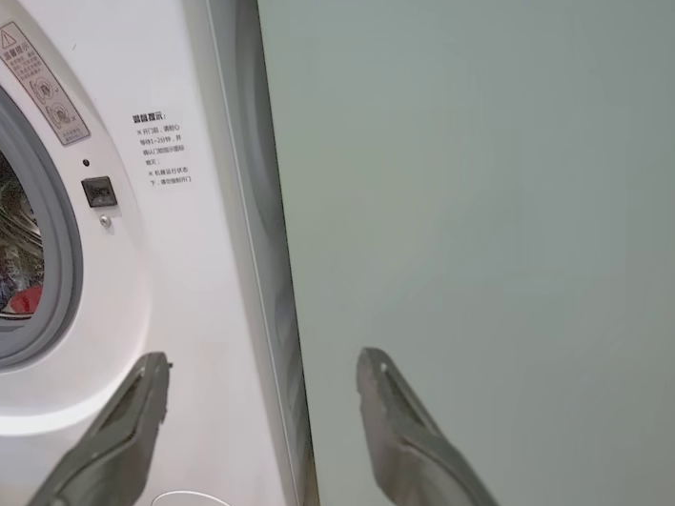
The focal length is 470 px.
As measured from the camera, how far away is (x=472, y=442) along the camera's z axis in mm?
433

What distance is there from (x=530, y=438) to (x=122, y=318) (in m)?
0.38

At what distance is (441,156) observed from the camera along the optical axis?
1.015ft

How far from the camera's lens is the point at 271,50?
0.905 ft

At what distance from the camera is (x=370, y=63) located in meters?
0.28

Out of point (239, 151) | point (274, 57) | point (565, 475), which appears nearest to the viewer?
point (274, 57)

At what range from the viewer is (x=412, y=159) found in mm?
310

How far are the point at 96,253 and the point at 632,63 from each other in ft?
1.23

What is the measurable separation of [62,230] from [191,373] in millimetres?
160

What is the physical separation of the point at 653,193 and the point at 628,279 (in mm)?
63

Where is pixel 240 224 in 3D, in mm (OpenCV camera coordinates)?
(-69, -20, 329)

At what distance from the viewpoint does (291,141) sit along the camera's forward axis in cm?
30.1

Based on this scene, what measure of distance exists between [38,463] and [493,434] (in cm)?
48.0

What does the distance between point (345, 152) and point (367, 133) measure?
0.02m

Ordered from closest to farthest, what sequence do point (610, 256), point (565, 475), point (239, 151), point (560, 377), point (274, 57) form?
point (274, 57)
point (239, 151)
point (610, 256)
point (560, 377)
point (565, 475)

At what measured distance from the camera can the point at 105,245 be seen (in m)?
0.35

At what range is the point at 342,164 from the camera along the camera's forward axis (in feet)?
1.01

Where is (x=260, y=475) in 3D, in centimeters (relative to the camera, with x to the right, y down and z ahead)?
(-7.7, 22.9, 45.5)

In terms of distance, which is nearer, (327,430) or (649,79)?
(649,79)

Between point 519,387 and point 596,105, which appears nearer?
point 596,105

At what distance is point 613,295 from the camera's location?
1.180 ft

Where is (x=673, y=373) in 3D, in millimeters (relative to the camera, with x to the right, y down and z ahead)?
(258, 94, 395)

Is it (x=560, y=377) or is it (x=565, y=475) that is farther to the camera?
(x=565, y=475)
